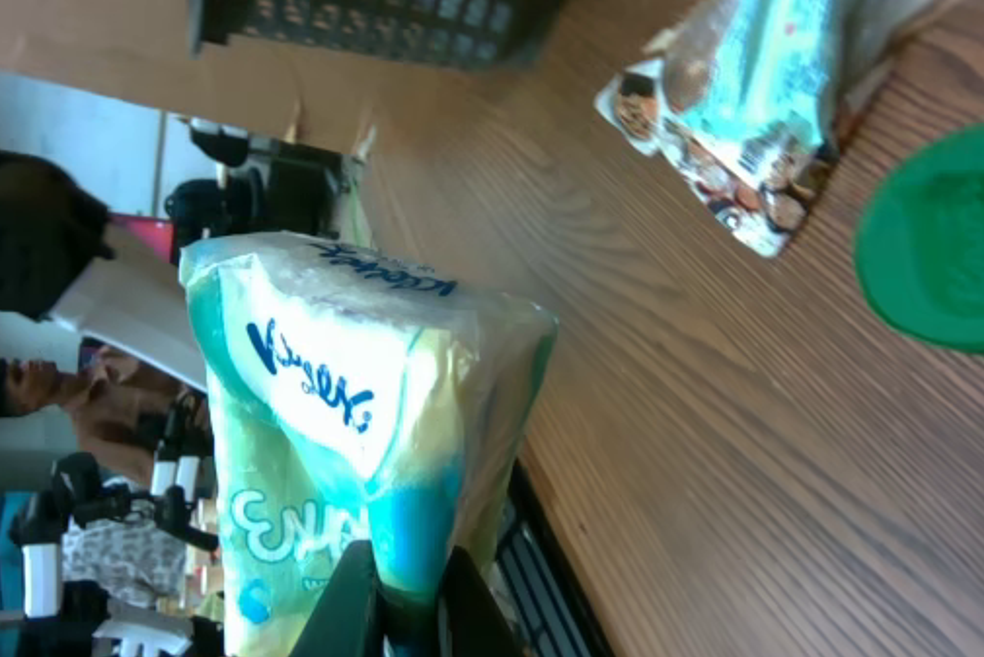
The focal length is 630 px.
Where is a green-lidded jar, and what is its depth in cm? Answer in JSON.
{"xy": [961, 231], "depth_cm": 18.0}
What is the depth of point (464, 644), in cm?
6.5
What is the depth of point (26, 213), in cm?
32.6
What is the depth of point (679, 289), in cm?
38.3
